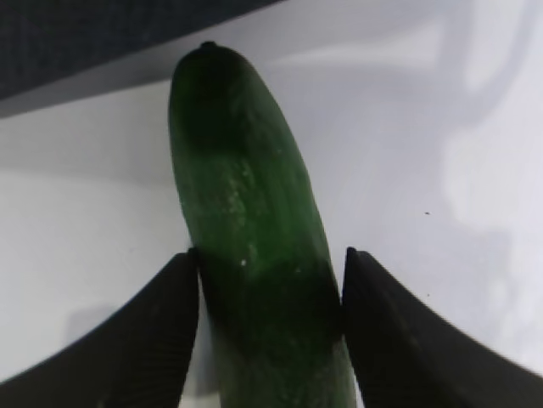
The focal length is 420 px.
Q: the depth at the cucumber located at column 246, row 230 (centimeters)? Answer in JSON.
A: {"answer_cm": 10.4}
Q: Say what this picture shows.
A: A dark green cucumber lies on a white surface between the two black fingers of a gripper.
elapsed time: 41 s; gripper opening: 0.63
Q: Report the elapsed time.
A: 41 s
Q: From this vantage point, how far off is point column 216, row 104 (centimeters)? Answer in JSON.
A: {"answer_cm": 10.6}
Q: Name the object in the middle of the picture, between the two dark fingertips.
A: It is a dark green cucumber.
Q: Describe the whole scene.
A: A long, dark green cucumber rests on a pale surface, with two black gripper fingers reaching in from the bottom of the view. A dark object or edge crosses the top left corner, and soft shadows fall on the surface to the right.
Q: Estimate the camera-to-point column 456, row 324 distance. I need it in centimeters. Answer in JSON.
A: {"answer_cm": 19.7}
